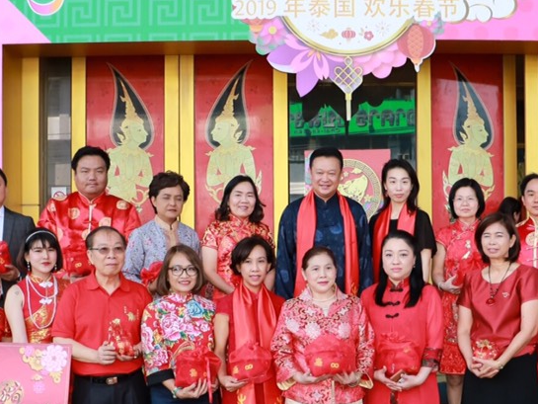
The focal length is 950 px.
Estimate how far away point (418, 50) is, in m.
7.004
